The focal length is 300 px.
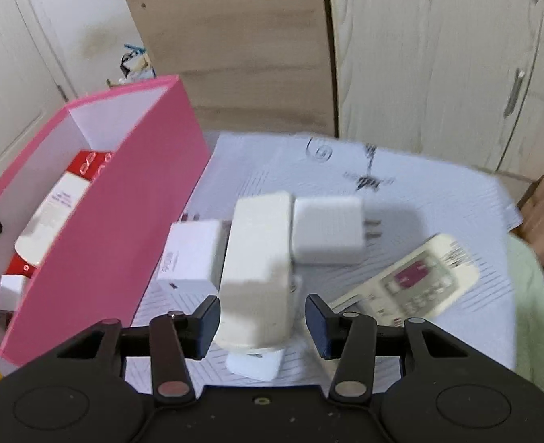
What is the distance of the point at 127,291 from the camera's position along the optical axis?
0.22 m

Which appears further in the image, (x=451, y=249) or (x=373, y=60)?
(x=373, y=60)

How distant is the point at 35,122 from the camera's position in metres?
1.04

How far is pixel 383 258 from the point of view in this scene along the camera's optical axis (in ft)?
0.75

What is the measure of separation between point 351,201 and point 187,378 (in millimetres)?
199

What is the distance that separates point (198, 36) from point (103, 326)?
66.6 centimetres

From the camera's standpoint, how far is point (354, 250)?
0.692 ft

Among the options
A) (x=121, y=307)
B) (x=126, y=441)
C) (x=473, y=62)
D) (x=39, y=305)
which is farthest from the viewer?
(x=473, y=62)

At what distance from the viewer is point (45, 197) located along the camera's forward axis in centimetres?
31.2

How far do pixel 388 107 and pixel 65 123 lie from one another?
0.57 m

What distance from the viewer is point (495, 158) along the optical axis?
521mm

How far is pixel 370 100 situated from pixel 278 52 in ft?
0.69

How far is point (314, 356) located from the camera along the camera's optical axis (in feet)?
0.63

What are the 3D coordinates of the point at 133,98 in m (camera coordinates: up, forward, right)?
(0.143, 0.297, -0.157)

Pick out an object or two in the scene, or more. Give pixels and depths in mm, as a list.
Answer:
- cream block [257, 270]: 214 mm
- white plug adapter [327, 230]: 221 mm
- small white cube [10, 292]: 219 mm
- white charger [191, 256]: 231 mm
- remote control [418, 282]: 194 mm

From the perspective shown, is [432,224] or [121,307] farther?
[432,224]

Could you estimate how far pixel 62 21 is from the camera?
905 mm

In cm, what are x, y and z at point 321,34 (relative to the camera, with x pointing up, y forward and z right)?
(35.8, 48.9, 9.7)
